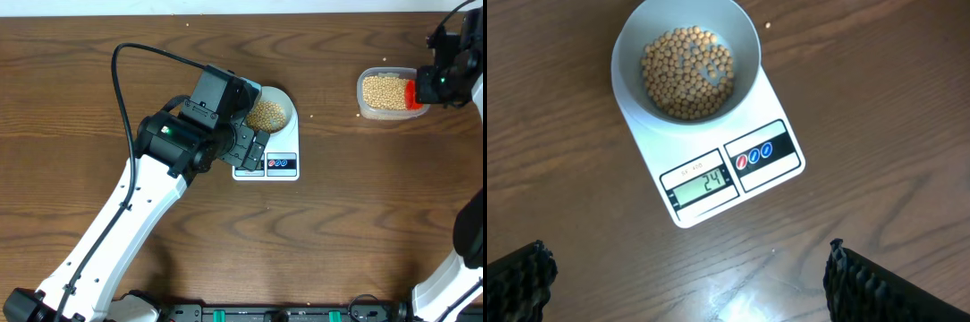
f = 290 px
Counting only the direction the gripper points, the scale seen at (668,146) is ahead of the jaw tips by 20 centimeters.
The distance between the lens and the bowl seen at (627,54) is 25 centimeters.
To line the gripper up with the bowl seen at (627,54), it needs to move 6 centimeters left.
